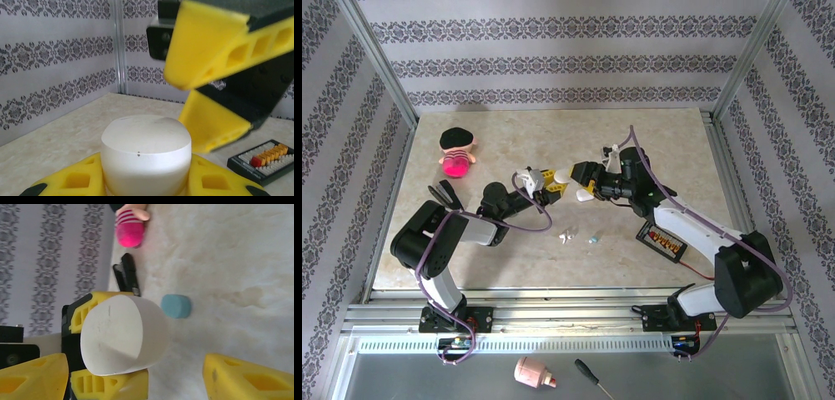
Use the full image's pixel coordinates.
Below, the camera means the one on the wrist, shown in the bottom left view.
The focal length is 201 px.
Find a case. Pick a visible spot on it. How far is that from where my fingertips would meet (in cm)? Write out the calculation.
Where the fingertips would meet: pixel (135, 363), depth ≈ 9.3 cm
Case: pixel (124, 334), depth ≈ 9.9 cm
Forward = object depth - fingertip depth = 9.9 - 9.3 = 0.6 cm
Right of the fingertips ≈ -0.6 cm
Down from the fingertips ≈ -1.2 cm
Total distance = sqrt(forward^2 + right^2 + down^2) = sqrt(0.6^2 + (-0.6)^2 + (-1.2)^2) = 1.5 cm
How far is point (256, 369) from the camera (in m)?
0.073
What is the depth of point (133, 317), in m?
0.098
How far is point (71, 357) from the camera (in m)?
0.174
